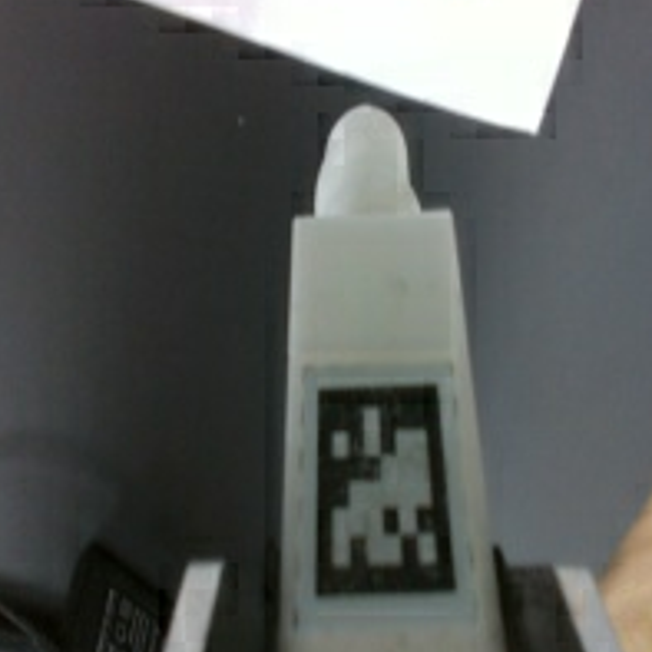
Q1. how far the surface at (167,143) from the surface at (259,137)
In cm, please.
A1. 4.2 cm

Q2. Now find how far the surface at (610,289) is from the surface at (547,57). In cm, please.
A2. 11.1 cm

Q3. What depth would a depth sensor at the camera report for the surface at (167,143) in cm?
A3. 23.8 cm

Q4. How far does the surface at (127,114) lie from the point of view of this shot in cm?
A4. 23.3 cm

